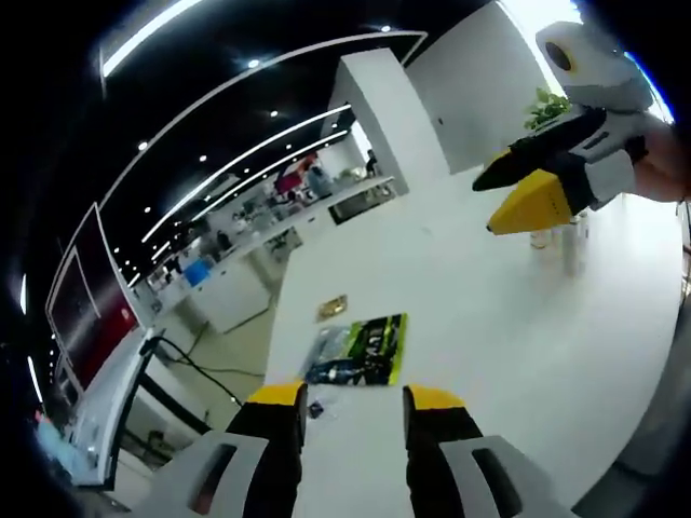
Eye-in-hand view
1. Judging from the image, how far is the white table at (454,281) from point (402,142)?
2.51 meters
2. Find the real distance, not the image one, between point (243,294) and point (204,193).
3.55 meters
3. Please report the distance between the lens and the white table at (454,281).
0.35 meters
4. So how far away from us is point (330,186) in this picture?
3.46 meters
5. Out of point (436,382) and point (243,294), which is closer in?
point (436,382)
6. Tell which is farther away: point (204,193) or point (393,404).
point (204,193)
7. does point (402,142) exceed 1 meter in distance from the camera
yep
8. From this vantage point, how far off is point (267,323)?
2.31 meters
